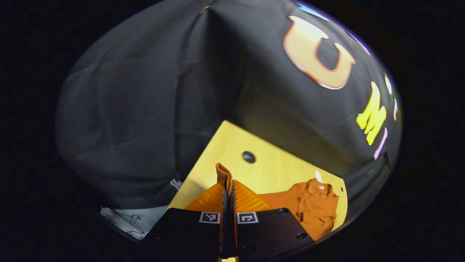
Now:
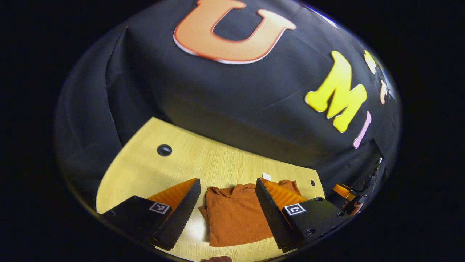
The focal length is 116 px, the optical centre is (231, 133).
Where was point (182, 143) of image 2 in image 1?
[261, 151]
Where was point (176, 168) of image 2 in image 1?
[260, 176]
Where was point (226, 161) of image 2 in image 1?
[295, 169]
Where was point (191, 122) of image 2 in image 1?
[274, 130]
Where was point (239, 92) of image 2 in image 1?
[325, 109]
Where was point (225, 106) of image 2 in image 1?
[312, 119]
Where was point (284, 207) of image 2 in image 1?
on the gripper
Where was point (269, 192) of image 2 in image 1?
on the gripper
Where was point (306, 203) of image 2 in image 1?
on the gripper
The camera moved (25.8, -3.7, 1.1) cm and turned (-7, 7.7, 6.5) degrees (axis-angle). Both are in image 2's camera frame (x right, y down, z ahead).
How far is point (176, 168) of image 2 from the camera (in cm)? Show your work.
Match in image 1: (260, 176)
Lens distortion: too large to triangulate
Depth ≈ 36.3 cm
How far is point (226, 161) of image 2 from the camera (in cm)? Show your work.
Match in image 1: (295, 169)
Lens distortion: too large to triangulate
Depth ≈ 47.9 cm
